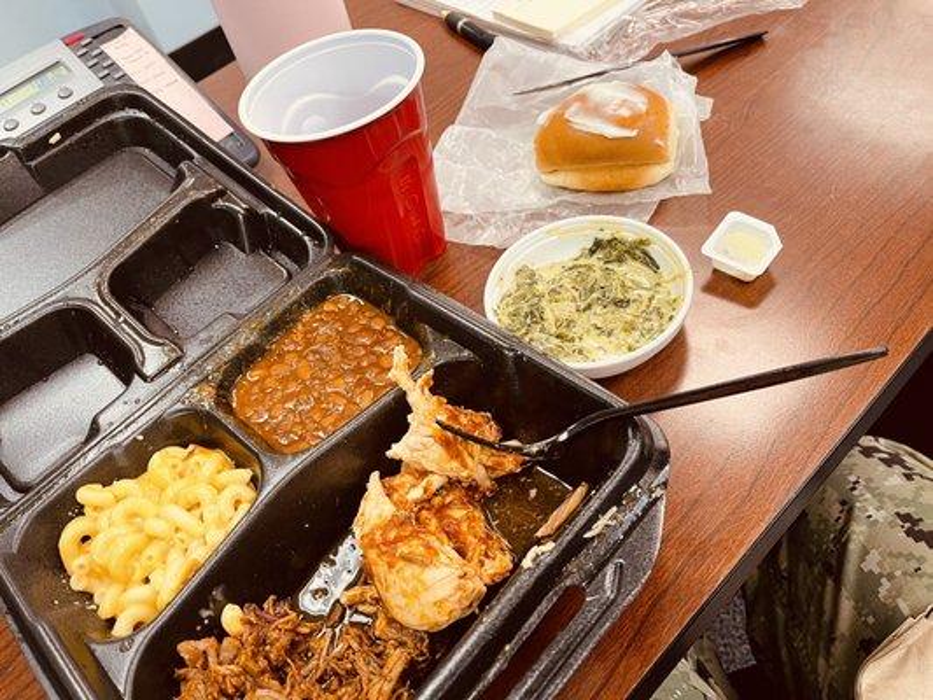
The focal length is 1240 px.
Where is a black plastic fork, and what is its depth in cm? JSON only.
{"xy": [673, 399], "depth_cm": 48.2}
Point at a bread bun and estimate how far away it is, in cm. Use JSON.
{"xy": [608, 139], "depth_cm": 64.4}
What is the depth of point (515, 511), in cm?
55.8
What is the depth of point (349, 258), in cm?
61.0
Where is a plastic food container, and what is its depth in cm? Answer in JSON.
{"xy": [566, 249], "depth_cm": 62.7}
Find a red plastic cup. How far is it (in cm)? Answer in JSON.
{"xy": [354, 140], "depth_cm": 56.1}
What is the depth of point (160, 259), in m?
0.654
